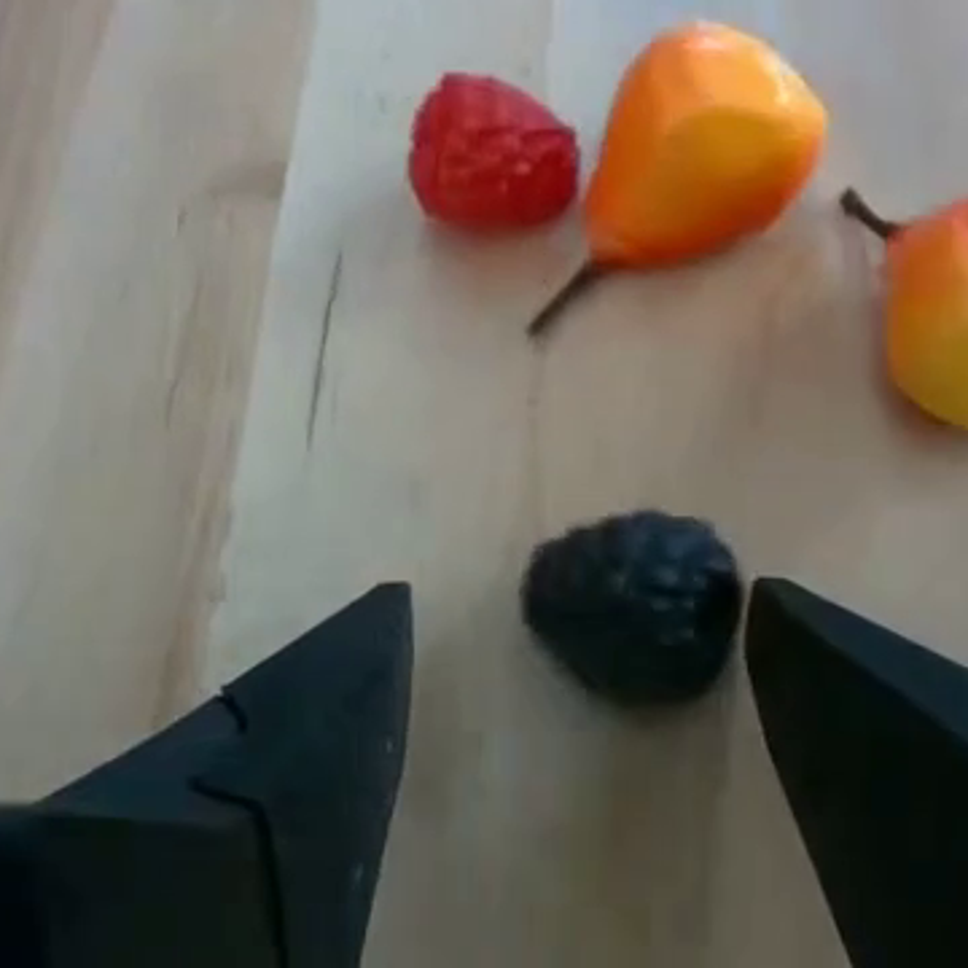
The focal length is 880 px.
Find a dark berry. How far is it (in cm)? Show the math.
Pixel: (633, 606)
Edge pixels: (522, 609), (740, 609)
Span in the image = 740 - 522 = 218 px
Real span ~ 2.7 cm
Distance = focal length * real span / span in the image = 880 * 2.7 / 218 = 10.9 cm
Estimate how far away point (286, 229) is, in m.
0.15
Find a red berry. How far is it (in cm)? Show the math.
Pixel: (493, 149)
Edge pixels: (410, 154), (579, 154)
Span in the image = 579 - 410 = 169 px
Real span ~ 2.6 cm
Distance = focal length * real span / span in the image = 880 * 2.6 / 169 = 13.5 cm
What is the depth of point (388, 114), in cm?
15.6
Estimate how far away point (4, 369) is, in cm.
14.2
